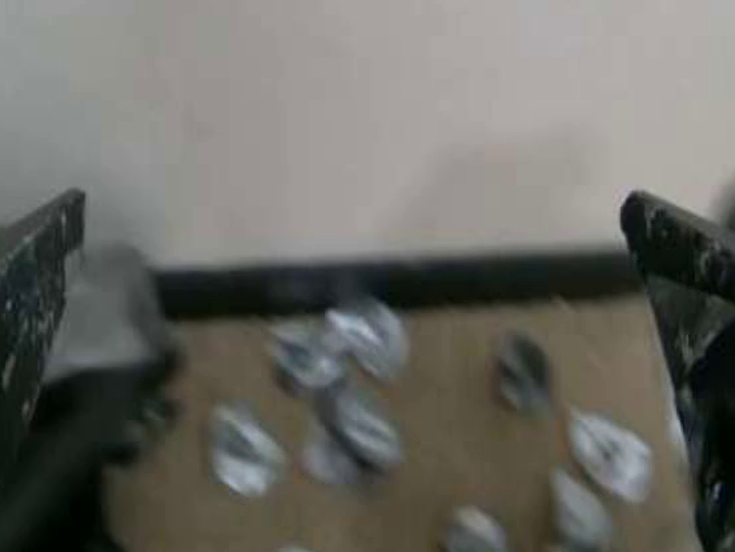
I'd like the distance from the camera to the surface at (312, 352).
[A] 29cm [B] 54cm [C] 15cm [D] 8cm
B
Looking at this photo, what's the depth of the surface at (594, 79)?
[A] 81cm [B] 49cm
B
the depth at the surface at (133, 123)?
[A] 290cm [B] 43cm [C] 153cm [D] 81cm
B
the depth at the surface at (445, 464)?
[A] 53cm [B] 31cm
A
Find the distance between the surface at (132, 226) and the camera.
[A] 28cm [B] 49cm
B
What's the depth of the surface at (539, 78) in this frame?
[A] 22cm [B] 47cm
B
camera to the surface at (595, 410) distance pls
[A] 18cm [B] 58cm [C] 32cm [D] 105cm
B
